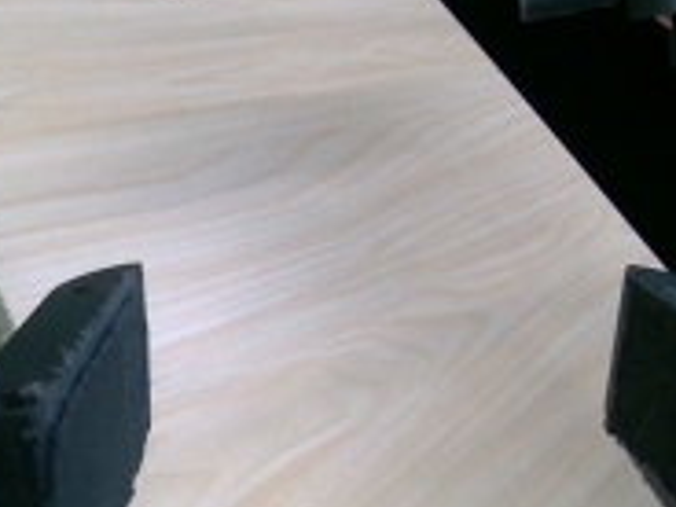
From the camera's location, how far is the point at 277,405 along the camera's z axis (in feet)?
1.079

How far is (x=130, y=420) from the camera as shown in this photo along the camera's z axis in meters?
0.090

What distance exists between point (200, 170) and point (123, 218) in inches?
2.20

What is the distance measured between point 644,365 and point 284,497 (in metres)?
0.233

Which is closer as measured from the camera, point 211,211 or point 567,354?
point 211,211

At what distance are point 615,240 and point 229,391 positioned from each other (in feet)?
1.147

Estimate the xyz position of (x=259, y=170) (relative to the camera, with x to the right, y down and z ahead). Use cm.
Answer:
(-4.1, -4.2, 41.0)

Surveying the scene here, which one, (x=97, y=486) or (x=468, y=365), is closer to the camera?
(x=97, y=486)

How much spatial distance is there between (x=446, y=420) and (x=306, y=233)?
4.49 inches

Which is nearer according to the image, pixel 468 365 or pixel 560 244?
pixel 468 365

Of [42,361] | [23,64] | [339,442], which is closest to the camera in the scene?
[42,361]

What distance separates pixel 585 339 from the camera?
1.560ft

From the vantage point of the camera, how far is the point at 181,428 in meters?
0.299

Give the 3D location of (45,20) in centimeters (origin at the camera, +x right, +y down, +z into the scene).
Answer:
(-14.5, -11.6, 39.3)

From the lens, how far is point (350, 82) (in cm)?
50.6

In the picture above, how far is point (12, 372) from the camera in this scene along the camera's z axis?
0.237 ft

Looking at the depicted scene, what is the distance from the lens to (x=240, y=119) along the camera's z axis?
0.427 metres

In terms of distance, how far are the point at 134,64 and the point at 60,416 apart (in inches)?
14.42

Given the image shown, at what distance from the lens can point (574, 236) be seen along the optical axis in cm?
54.0

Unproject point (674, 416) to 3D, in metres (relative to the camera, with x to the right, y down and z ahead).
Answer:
(0.037, 0.018, 0.088)

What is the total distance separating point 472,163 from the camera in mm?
527

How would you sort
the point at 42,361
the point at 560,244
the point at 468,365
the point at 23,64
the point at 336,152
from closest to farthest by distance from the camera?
the point at 42,361 < the point at 23,64 < the point at 468,365 < the point at 336,152 < the point at 560,244

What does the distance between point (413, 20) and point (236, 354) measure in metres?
0.360
